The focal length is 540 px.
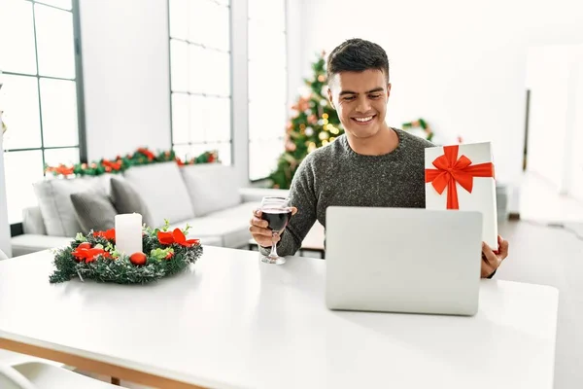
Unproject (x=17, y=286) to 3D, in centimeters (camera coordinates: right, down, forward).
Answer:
(-66, 22, 130)

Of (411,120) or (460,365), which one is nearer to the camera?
(460,365)

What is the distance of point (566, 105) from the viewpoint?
332 inches

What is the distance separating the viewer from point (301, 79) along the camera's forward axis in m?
7.57

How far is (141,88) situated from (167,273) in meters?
3.27

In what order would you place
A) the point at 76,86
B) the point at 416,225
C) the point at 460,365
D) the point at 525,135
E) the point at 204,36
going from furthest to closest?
the point at 525,135 > the point at 204,36 > the point at 76,86 > the point at 416,225 > the point at 460,365

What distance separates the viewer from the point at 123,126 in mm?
4148

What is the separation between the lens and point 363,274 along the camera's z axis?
1.10m

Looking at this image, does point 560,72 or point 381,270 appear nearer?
point 381,270

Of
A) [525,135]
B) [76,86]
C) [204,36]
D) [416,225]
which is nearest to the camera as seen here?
[416,225]

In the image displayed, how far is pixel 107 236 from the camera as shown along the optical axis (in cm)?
153

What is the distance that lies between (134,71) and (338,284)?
3.60m

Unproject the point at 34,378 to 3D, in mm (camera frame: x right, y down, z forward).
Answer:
(-637, 456, 1343)

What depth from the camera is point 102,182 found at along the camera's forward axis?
11.7 feet

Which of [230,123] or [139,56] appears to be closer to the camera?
[139,56]

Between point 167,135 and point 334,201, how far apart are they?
3.25 metres

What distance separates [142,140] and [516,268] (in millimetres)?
3138

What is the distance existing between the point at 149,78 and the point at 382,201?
321cm

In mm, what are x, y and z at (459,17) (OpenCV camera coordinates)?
(2055, -2162, 6641)

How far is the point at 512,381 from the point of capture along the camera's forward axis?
830 mm

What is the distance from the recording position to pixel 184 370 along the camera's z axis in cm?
87

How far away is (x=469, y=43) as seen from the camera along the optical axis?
6621 mm

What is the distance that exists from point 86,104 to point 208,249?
252 centimetres
